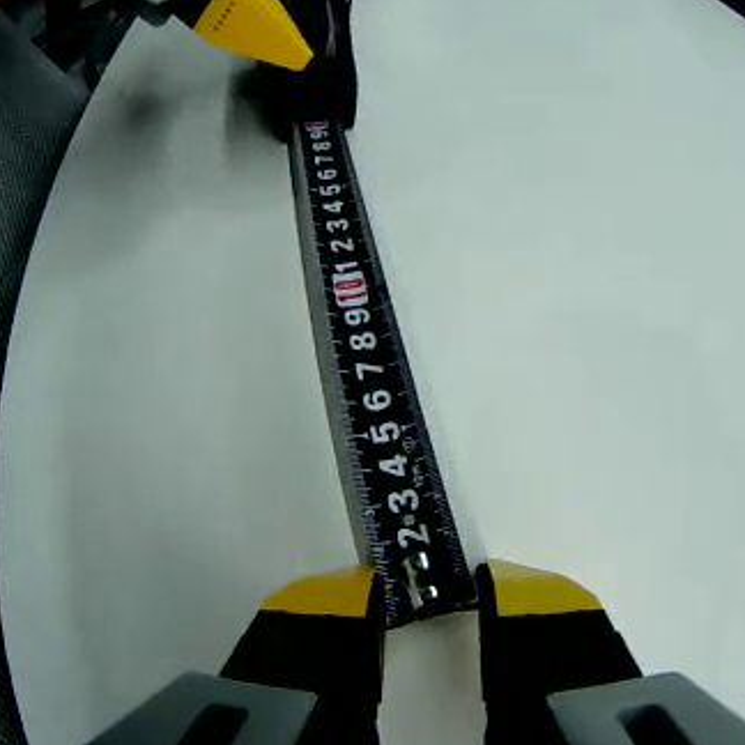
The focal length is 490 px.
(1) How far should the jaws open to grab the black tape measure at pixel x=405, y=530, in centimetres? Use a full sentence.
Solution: The real width of the black tape measure at pixel x=405, y=530 is roughly 2.6 cm.
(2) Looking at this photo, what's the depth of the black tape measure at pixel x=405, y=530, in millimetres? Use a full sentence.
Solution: In this image, the depth of the black tape measure at pixel x=405, y=530 is roughly 120 mm.
